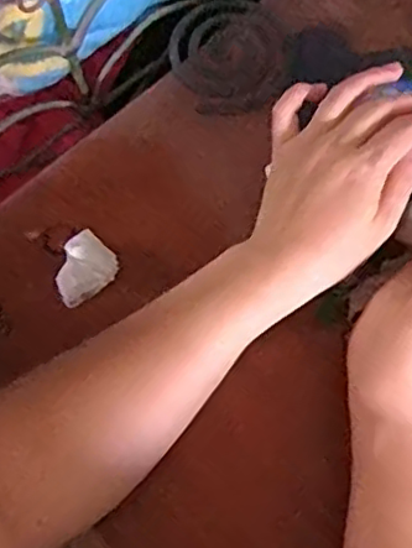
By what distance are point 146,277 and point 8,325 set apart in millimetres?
95

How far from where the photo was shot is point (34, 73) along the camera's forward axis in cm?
53.7

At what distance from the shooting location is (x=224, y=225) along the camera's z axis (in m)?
0.502

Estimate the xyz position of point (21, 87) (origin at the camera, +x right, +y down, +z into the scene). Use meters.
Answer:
(-0.137, -0.140, 0.546)

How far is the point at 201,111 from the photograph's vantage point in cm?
52.7

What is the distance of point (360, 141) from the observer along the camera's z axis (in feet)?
1.379

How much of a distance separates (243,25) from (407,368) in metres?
0.306

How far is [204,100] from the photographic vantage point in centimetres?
53.2

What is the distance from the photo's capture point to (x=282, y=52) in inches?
21.82

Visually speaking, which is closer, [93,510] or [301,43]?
[93,510]

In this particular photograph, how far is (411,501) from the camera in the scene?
375 millimetres

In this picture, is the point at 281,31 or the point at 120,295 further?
the point at 281,31

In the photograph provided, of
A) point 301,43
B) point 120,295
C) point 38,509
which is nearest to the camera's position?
point 38,509

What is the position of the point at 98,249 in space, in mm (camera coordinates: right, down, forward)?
(-70, -17, 478)

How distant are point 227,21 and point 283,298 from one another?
253 mm

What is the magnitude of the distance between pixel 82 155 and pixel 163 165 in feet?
0.193

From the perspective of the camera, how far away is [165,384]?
41.1 centimetres

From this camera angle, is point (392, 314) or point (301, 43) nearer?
point (392, 314)

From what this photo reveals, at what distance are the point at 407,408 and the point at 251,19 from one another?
329 mm

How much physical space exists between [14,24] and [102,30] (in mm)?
65

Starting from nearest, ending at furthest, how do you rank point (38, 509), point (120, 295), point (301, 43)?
point (38, 509) < point (120, 295) < point (301, 43)

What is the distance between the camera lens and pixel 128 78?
60.2 cm

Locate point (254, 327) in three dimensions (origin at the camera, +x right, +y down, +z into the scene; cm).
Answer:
(2.8, 3.1, 42.9)
